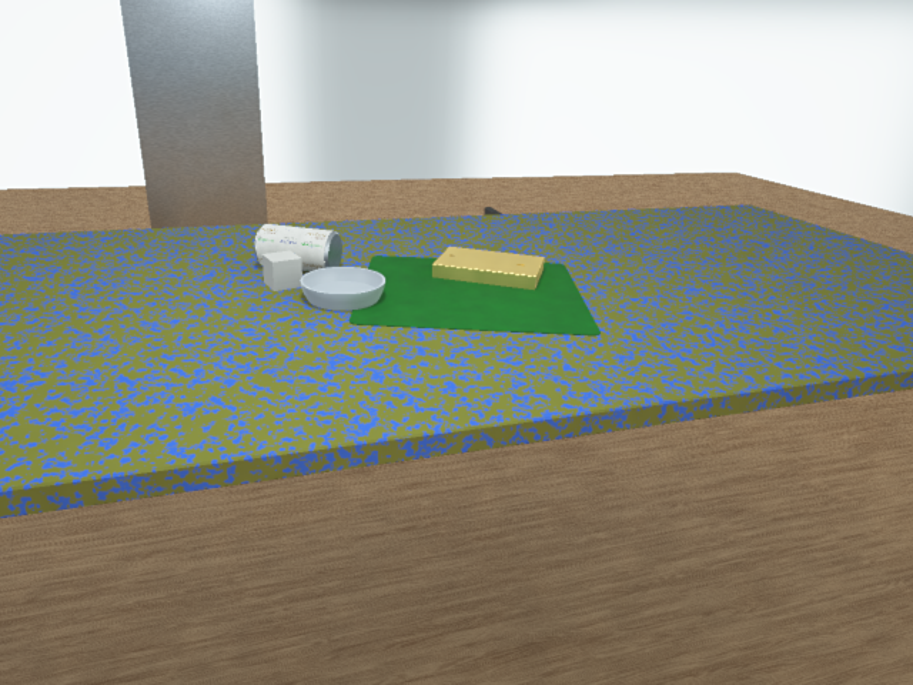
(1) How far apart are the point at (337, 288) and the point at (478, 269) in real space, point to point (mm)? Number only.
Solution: 217
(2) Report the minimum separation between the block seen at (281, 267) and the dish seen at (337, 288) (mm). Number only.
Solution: 19
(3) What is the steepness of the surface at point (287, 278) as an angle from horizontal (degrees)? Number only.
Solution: 90
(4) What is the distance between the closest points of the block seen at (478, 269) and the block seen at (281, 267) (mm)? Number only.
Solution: 200
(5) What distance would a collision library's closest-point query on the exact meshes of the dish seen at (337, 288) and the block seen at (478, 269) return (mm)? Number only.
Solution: 104
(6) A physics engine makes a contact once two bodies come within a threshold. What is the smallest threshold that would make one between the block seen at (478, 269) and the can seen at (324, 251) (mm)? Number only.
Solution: 147
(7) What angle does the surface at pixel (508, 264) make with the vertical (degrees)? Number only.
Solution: 90
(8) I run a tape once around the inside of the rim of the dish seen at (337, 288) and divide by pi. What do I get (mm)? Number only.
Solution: 112
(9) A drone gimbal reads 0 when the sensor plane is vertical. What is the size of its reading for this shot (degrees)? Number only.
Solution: 24
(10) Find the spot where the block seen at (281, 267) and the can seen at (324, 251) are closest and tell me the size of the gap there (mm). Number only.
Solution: 12
